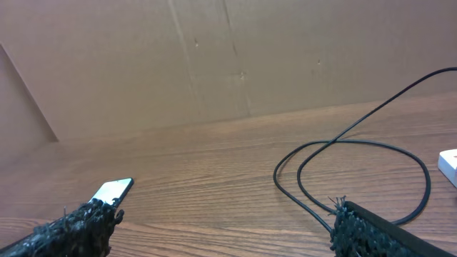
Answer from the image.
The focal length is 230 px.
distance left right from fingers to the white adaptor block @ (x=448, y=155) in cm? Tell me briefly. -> Roughly 28.3 centimetres to the right.
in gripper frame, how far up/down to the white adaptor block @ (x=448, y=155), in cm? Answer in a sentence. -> Go 8.4 centimetres down.
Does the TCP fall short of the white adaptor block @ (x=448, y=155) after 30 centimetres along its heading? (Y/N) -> N
